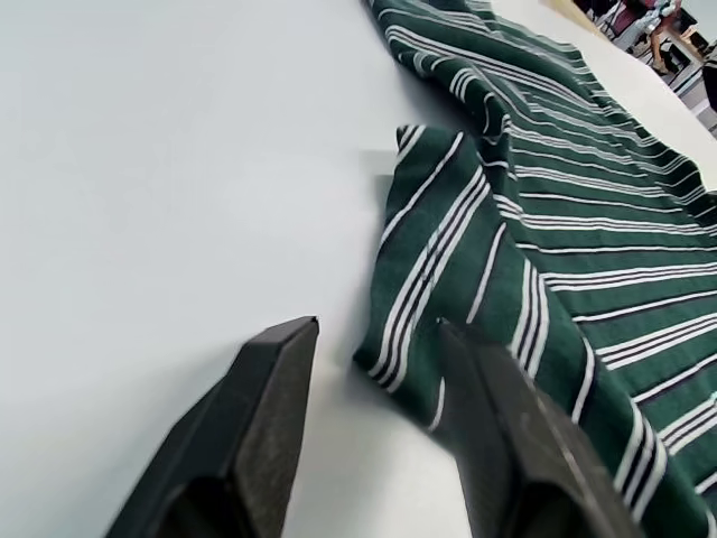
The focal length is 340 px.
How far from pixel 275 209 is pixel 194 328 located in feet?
0.168

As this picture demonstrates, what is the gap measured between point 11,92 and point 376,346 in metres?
0.137

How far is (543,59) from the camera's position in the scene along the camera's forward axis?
0.293 m

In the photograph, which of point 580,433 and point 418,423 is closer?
point 580,433

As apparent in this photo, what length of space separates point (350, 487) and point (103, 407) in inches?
2.51

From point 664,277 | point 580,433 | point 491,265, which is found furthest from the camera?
point 664,277

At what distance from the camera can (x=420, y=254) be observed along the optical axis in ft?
0.428

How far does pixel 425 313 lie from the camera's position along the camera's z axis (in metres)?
0.120

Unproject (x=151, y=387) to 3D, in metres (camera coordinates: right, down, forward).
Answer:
(-0.053, 0.024, 0.085)

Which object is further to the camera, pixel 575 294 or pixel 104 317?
pixel 575 294

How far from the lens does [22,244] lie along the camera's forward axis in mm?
85

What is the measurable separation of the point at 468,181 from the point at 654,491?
12.9 centimetres

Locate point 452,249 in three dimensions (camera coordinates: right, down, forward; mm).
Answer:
(34, -17, 133)

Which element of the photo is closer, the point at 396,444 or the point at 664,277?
the point at 396,444

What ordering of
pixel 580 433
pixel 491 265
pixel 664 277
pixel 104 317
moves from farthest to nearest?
1. pixel 664 277
2. pixel 491 265
3. pixel 104 317
4. pixel 580 433

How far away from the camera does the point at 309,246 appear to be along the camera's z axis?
121 millimetres

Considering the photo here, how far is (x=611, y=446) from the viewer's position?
112mm

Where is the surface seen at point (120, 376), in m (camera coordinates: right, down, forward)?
(-0.060, 0.021, 0.083)

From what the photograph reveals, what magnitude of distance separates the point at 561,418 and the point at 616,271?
17.4 centimetres

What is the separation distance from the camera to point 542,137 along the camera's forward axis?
0.797ft

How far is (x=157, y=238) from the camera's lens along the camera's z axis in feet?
0.330

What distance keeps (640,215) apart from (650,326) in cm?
12.1

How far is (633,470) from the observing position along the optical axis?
0.111 m
